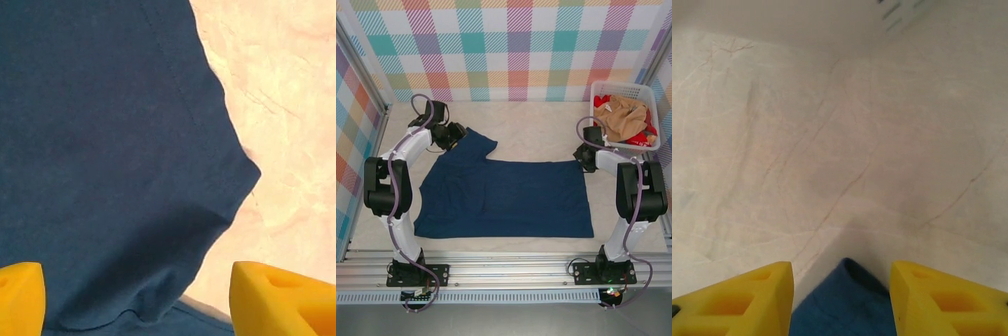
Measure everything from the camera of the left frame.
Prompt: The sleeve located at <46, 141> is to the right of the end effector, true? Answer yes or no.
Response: no

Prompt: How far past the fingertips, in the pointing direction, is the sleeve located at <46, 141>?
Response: roughly 9.1 centimeters

